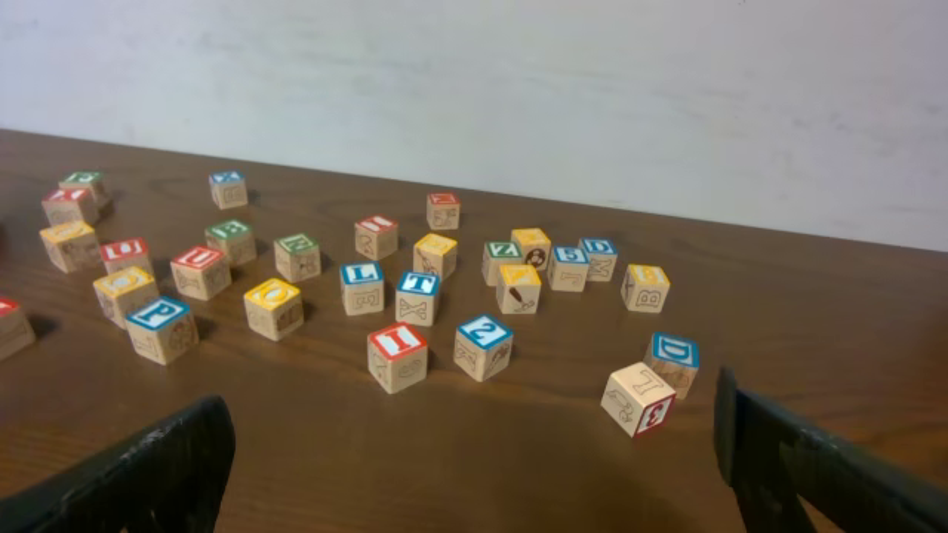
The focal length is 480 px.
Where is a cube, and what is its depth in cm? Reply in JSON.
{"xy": [637, 404], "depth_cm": 29.3}
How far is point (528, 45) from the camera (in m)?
0.532
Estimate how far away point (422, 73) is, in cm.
56.2
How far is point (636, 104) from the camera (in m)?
0.549
